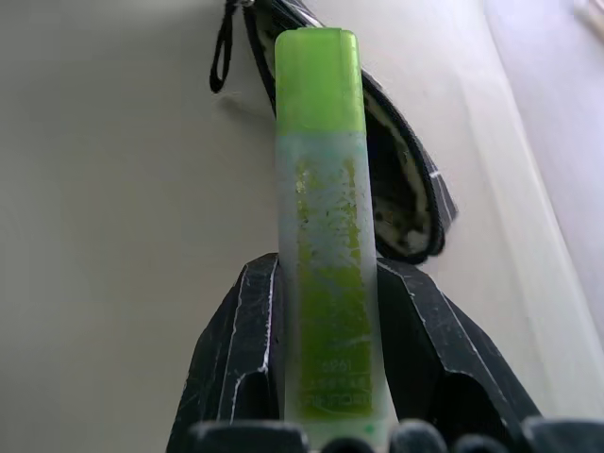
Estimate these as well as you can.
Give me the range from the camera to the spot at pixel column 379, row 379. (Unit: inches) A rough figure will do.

3 inches.

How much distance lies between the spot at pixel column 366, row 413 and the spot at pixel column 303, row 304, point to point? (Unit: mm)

27 millimeters.

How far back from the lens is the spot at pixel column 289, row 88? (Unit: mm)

97 millimeters.

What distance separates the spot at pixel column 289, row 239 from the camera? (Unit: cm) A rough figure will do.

9 centimeters.

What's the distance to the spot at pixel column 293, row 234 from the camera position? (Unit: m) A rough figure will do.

0.09 meters.

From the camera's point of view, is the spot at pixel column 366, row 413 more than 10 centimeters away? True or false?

False.

